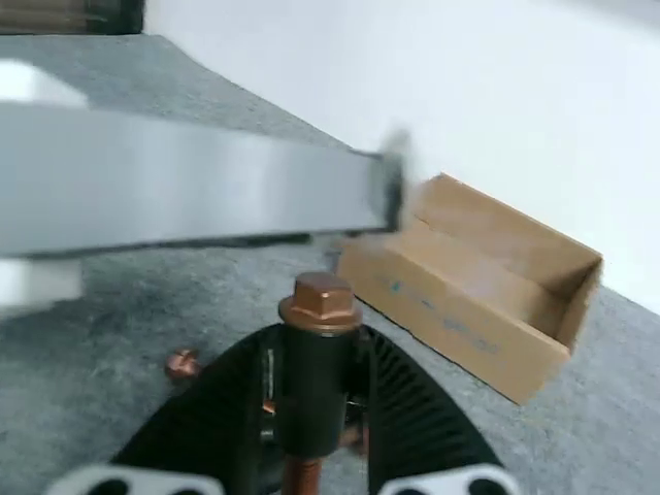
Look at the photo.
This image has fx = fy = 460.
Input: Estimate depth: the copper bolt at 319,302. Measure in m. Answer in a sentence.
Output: The copper bolt at 319,302 lies at roughly 0.115 m from the camera.
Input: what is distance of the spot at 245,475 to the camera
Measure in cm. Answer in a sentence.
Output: The camera sees the spot at 245,475 at a depth of 7.9 cm.
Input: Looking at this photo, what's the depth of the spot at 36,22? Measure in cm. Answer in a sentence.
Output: The spot at 36,22 sits 65.4 cm from the camera.
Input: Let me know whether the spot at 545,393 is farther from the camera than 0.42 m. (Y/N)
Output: N.
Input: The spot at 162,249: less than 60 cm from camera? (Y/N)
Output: Y.
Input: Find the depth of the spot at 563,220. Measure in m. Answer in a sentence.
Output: Seen from the camera, the spot at 563,220 lies at a depth of 0.440 m.
